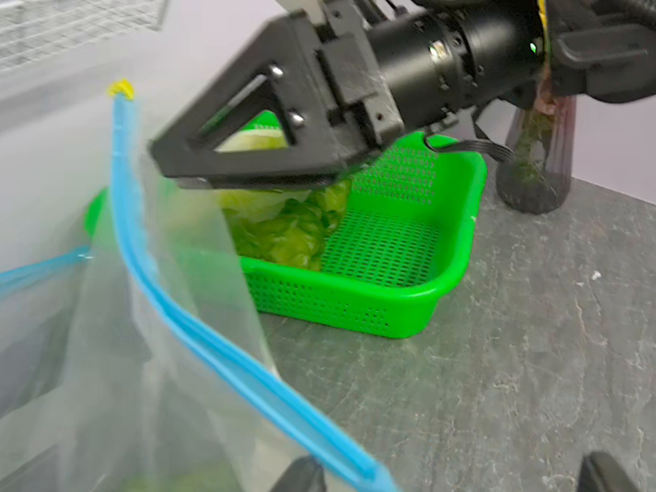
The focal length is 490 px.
Q1. Please tell me the depth of the spot at [62, 119] as seen from the camera.
A1. 567 millimeters

Q2. what is distance of the spot at [37, 123] to the camera
A2. 552 millimeters

Q3. The spot at [651, 379] — depth?
A3. 425 millimeters

Q4. In this picture, how far from the camera is the spot at [652, 393]?
A4. 416 millimeters

Q5. Estimate how far the spot at [525, 200] lies from the spot at [62, 119] in the physical scene.
A5. 533 millimeters

